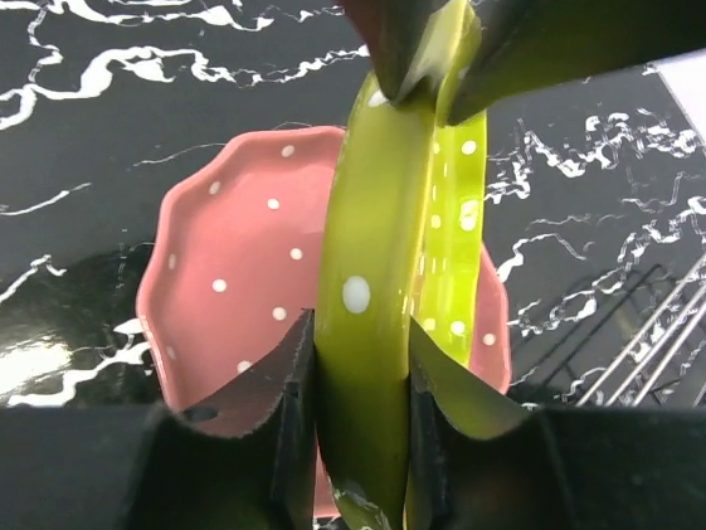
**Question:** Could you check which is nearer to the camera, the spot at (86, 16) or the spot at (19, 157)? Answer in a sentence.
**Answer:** The nearer to the camera, of the spot at (86, 16) and the spot at (19, 157), is the spot at (19, 157).

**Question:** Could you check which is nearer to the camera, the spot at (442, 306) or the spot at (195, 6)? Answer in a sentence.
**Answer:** The nearer to the camera, of the spot at (442, 306) and the spot at (195, 6), is the spot at (442, 306).

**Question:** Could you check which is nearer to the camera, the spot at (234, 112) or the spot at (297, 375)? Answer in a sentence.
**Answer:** The nearer to the camera, of the spot at (234, 112) and the spot at (297, 375), is the spot at (297, 375).

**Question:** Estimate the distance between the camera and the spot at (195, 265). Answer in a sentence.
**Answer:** From the viewpoint of this photo, the spot at (195, 265) is 22.5cm away.

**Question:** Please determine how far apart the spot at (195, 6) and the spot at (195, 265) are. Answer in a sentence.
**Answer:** The segment joining the spot at (195, 6) and the spot at (195, 265) has a length of 16.6cm.

